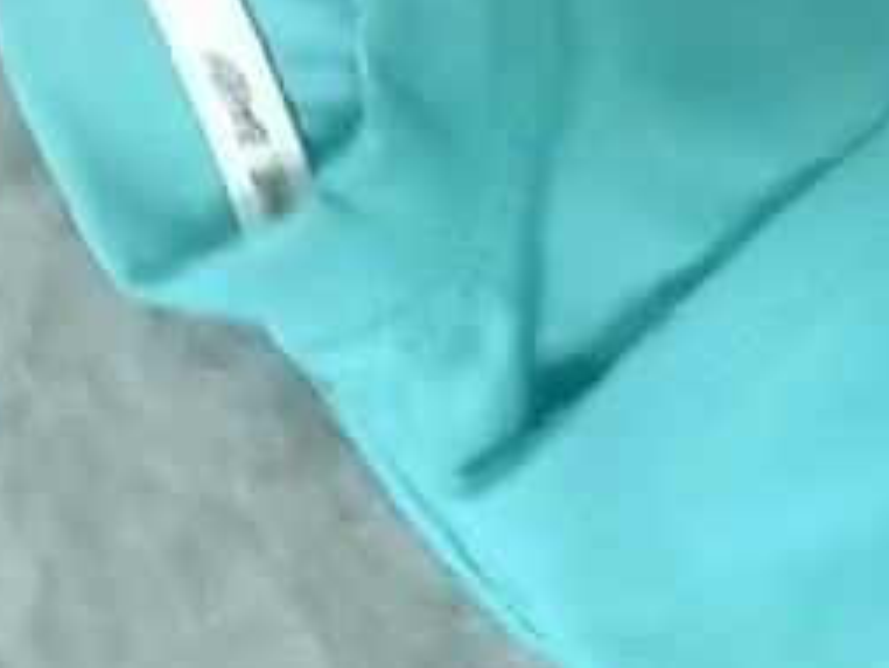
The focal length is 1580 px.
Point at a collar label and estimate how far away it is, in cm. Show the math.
Location: (211, 43)
Opposite edges: (169, 54), (253, 19)
Size in the image = sqrt((253 - 169)^2 + (54 - 19)^2) = 91 px
True size ≈ 1.2 cm
Distance = focal length * true size / size in the image = 1580 * 1.2 / 91 = 20.8 cm
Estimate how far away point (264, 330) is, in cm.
22.2
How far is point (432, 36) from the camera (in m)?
0.200
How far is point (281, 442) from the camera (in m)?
0.225
